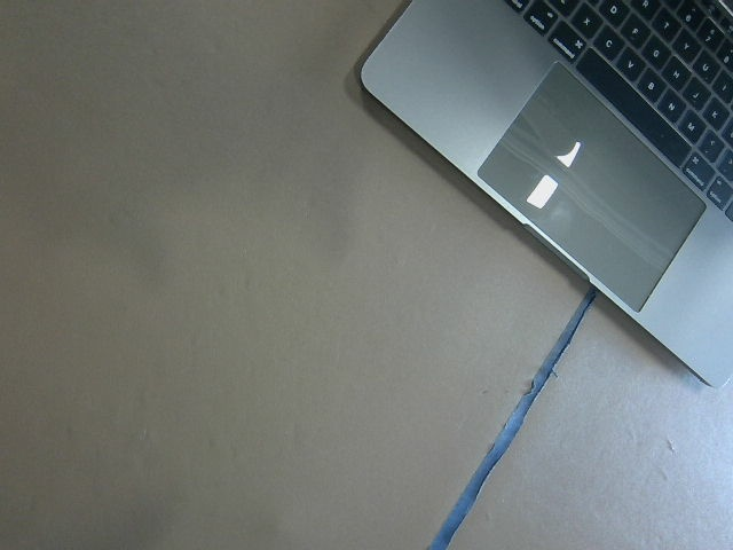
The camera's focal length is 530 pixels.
(1) I'd like the distance from the camera to point 228,279.
1: 14.7cm
2: 27.5cm
Solution: 2
(2) I'd like the distance from the camera to point 419,87.
1: 18.3cm
2: 29.5cm
3: 11.4cm
4: 47.5cm
Solution: 2
(3) I'd like the distance from the camera to point 345,93.
1: 28.7cm
2: 44.0cm
Solution: 1
(4) I'd like the distance from the camera to point 354,315.
1: 56.9cm
2: 29.2cm
3: 15.0cm
Solution: 2
(5) I'd like the distance from the camera to point 458,162.
1: 196.3cm
2: 56.2cm
3: 105.1cm
4: 30.1cm
Solution: 4
(6) I'd like the distance from the camera to point 502,356.
1: 62.1cm
2: 123.1cm
3: 31.4cm
4: 15.8cm
Solution: 3
(7) Based on this photo, what's the distance between point 502,356 and point 228,279?
1: 16.2cm
2: 9.0cm
3: 5.0cm
4: 2.8cm
Solution: 1
(8) What's the spatial distance between point 458,162 and point 419,87?
1: 4.6cm
2: 6.5cm
3: 9.1cm
4: 12.7cm
Solution: 1
